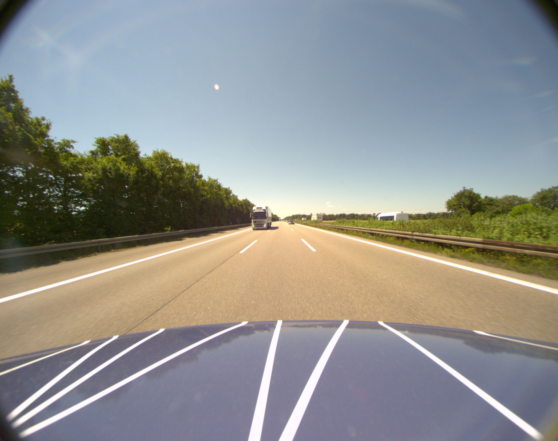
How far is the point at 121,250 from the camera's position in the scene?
1290cm

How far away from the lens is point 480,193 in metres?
46.4

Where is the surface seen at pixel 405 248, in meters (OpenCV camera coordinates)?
(6.28, 1.31, 9.82)

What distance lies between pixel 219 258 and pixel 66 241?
10.1m

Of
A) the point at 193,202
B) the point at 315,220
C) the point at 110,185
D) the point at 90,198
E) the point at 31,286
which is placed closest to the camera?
the point at 31,286

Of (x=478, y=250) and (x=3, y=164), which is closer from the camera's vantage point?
(x=478, y=250)

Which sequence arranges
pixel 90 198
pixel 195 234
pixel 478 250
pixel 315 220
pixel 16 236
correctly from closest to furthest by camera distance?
1. pixel 478 250
2. pixel 16 236
3. pixel 90 198
4. pixel 195 234
5. pixel 315 220

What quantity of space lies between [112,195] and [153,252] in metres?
7.16

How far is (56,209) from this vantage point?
12441 mm

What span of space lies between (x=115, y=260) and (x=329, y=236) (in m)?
15.1

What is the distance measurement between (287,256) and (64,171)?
14.2m

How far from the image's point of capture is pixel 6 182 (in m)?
8.90

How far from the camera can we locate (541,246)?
5.48 metres

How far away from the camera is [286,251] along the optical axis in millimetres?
10110

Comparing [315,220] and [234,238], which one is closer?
[234,238]

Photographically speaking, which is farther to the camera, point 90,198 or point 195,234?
point 195,234

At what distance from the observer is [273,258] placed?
842cm

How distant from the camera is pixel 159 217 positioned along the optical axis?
66.7ft

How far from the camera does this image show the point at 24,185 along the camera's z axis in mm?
9648

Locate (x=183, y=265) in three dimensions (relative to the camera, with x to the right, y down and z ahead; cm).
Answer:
(-381, 166, 770)

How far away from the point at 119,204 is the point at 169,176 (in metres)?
8.11

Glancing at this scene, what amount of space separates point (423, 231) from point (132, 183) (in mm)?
20379

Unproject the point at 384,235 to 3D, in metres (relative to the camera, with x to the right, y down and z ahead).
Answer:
(6.71, 0.85, 12.59)
